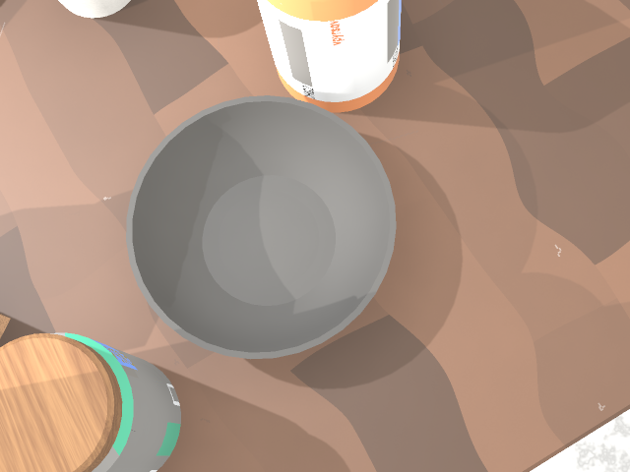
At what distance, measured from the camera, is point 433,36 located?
1.611 ft

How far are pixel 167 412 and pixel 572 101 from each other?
0.260 meters

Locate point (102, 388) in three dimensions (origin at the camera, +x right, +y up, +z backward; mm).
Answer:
(-81, -58, -345)

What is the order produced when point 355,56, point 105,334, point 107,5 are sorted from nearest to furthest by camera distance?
1. point 355,56
2. point 105,334
3. point 107,5

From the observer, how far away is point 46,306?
47.2 cm

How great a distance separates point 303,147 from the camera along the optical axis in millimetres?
465

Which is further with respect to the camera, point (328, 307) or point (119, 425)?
point (328, 307)

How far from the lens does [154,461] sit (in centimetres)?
42.0

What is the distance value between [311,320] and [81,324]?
0.398 ft

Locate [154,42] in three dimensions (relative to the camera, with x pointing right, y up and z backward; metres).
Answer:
(-0.089, 0.107, -0.503)

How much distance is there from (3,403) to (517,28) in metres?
0.321

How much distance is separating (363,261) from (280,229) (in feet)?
0.164

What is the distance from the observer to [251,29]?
50.0 cm

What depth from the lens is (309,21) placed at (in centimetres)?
38.4

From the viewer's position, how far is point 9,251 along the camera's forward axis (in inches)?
18.92

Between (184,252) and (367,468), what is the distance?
0.462ft

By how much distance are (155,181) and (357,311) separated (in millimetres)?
121

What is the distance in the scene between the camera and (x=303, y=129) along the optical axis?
18.02 inches

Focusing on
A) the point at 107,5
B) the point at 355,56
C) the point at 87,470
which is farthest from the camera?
the point at 107,5

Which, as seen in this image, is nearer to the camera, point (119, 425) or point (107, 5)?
point (119, 425)

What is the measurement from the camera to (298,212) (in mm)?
469

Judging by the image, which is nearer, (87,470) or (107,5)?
(87,470)

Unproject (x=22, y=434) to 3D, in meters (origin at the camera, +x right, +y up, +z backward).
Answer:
(-0.111, -0.075, -0.344)
